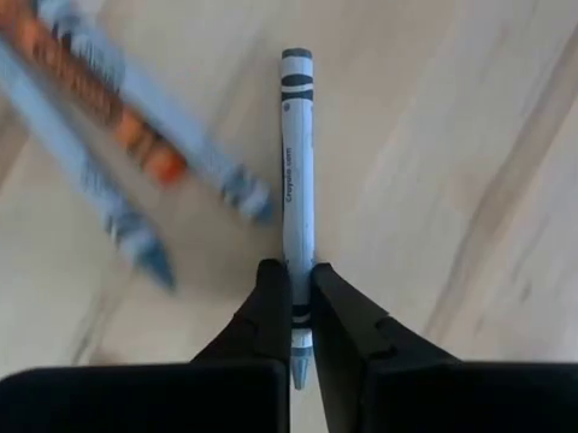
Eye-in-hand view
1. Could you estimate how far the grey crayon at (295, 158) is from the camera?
About 0.099 meters.
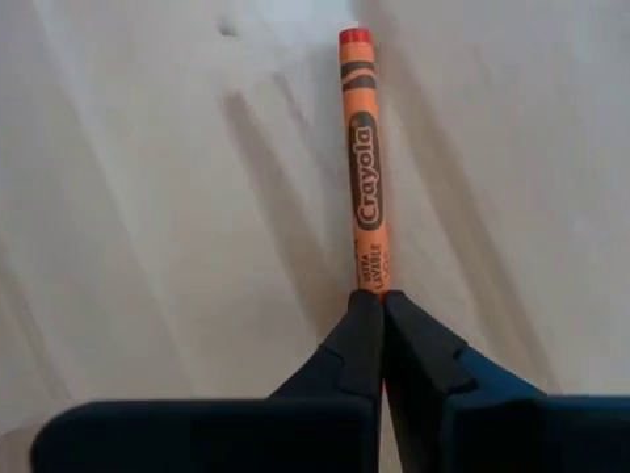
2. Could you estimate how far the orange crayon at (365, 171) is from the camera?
About 0.104 meters.
